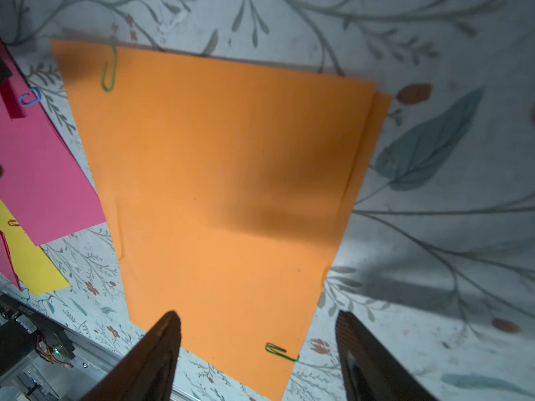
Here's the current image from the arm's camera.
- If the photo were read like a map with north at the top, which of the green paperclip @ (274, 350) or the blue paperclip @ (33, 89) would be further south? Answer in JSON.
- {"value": "the green paperclip"}
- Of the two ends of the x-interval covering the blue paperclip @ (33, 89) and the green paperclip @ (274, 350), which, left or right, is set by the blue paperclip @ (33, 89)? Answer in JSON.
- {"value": "left"}
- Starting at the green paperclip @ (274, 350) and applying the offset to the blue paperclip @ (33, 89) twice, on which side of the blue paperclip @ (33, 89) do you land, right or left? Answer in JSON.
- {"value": "left"}
